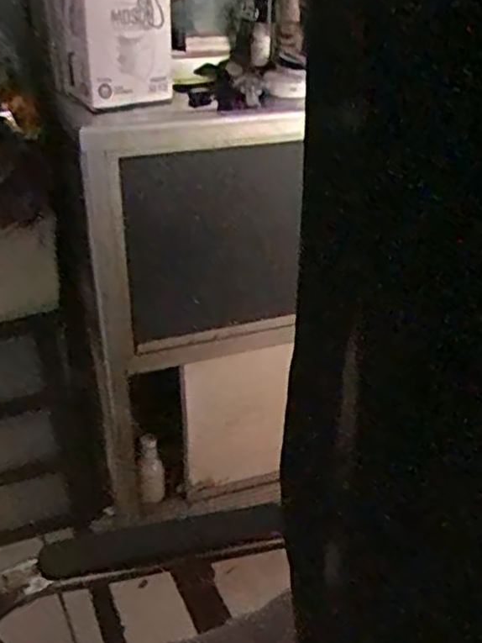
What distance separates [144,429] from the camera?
1153 millimetres

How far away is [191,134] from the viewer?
2.951 feet

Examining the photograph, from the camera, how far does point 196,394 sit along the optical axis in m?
1.143

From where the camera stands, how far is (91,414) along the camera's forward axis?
4.496ft

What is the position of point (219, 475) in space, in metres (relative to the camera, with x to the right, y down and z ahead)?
(-0.041, 0.293, 1.232)

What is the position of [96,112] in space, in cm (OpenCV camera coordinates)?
(-18.8, -26.9, 90.5)

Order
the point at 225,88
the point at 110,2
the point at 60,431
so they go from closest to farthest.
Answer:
the point at 110,2 < the point at 225,88 < the point at 60,431

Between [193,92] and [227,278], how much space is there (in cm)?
26.7

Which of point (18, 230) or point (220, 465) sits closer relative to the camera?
point (18, 230)

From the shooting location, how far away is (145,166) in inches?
34.53

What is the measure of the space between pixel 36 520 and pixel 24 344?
449mm

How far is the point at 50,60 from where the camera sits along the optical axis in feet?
3.354

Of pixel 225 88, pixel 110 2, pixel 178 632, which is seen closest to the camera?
pixel 110 2

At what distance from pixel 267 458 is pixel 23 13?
82.3 cm

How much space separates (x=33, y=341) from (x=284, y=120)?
0.585 metres

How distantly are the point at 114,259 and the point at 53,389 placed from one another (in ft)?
1.446

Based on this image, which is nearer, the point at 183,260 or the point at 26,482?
the point at 183,260

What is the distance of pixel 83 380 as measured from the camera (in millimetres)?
1297

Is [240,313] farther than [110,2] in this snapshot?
Yes

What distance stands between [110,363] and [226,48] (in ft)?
1.650

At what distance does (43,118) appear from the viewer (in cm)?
101.0

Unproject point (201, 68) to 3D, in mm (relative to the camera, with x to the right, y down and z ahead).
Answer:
(-56, -354, 994)

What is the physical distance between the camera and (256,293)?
1046 mm
